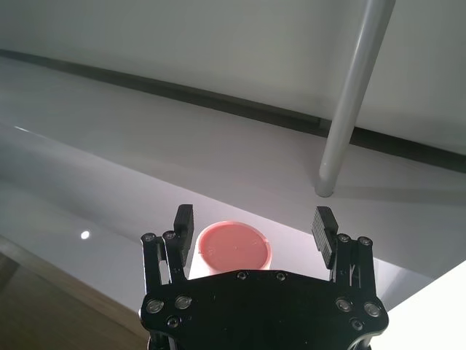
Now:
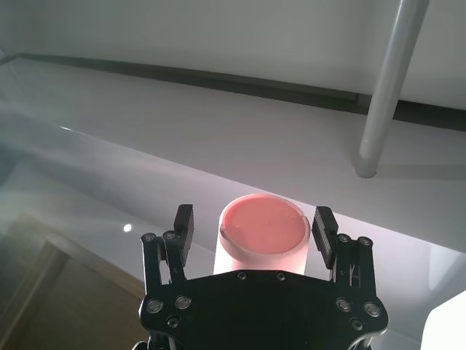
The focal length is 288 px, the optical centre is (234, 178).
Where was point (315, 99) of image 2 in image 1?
[281, 119]
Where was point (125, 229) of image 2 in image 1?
[83, 236]
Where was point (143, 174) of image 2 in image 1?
[109, 182]
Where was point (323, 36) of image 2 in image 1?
[291, 63]
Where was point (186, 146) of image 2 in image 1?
[155, 157]
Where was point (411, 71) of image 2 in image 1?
[366, 102]
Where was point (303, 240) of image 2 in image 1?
[266, 262]
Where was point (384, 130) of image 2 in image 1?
[341, 155]
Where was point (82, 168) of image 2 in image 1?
[41, 171]
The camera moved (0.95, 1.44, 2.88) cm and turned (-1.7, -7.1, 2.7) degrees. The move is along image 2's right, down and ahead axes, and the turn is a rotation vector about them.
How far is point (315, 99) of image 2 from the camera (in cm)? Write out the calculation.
In image 1: (281, 119)
Lens distortion: small
With the camera's turn undone = (281, 119) rotated by (1.7, 7.1, -2.7) degrees = (316, 105)
Parallax in y = 105 - 99 = 6 px, too small to triangulate
Depth by eye ~ 94.3 cm
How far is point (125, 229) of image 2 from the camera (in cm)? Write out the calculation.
In image 1: (83, 236)
Lens distortion: small
With the camera's turn undone = (83, 236) rotated by (1.7, 7.1, -2.7) degrees = (129, 230)
Parallax in x = 129 - 125 = 4 px, too small to triangulate
Depth by eye ~ 137.0 cm
